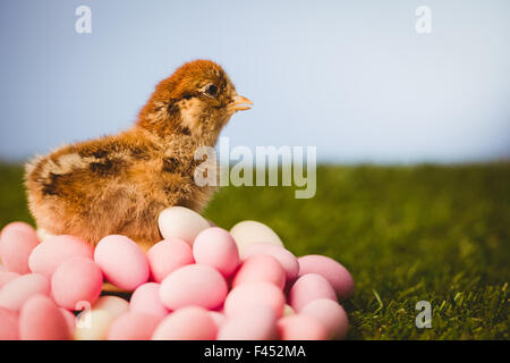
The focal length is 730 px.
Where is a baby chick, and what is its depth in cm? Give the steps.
Location: (136, 162)
Edge pixels: (41, 228), (234, 90)
Apparent span = √((234 - 41)² + (228 - 90)²) = 237 px
Physical span ≈ 10.5 cm
Distance = focal length × physical span / apparent span = 730 × 10.5 / 237 = 32.3 cm
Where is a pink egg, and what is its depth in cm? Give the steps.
Location: (187, 326)
Edge pixels: (155, 329), (214, 323)
Apparent span = √((214 - 155)² + (329 - 323)²) = 59 px
Physical span ≈ 2.2 cm
Distance = focal length × physical span / apparent span = 730 × 2.2 / 59 = 27.2 cm
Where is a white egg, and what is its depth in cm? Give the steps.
Location: (253, 235)
Edge pixels: (230, 233), (279, 237)
Apparent span = √((279 - 230)² + (237 - 233)²) = 49 px
Physical span ≈ 2.4 cm
Distance = focal length × physical span / apparent span = 730 × 2.4 / 49 = 35.8 cm
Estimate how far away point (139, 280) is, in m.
0.305
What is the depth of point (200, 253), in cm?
30.3
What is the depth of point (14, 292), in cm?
29.6
